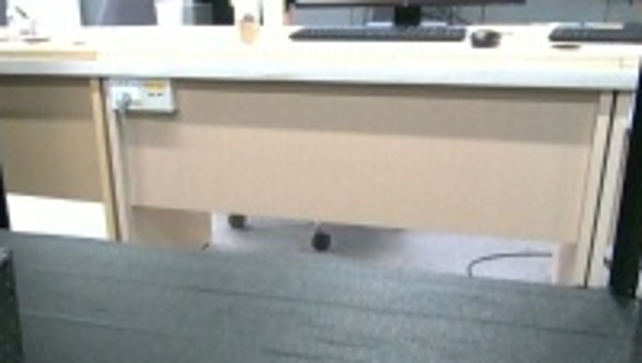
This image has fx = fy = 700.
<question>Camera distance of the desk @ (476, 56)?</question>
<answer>137.7 centimeters</answer>
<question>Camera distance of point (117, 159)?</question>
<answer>162.6 centimeters</answer>
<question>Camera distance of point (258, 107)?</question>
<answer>152.5 centimeters</answer>
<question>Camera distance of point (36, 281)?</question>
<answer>32.3 centimeters</answer>
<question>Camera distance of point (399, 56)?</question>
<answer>145.2 centimeters</answer>
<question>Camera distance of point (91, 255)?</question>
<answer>35.0 centimeters</answer>
